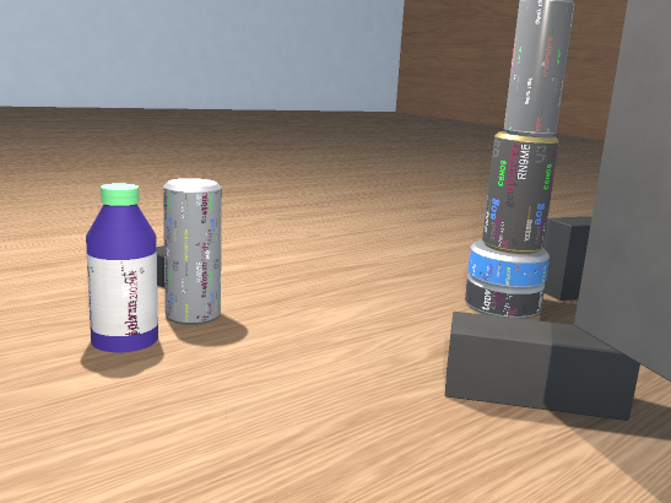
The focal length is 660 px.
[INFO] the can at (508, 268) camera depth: 67 centimetres
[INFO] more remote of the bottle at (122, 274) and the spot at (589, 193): the spot at (589, 193)
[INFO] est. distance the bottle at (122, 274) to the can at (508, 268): 38 centimetres
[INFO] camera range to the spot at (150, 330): 58 centimetres
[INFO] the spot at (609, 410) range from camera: 49 centimetres
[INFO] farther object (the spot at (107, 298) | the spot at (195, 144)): the spot at (195, 144)
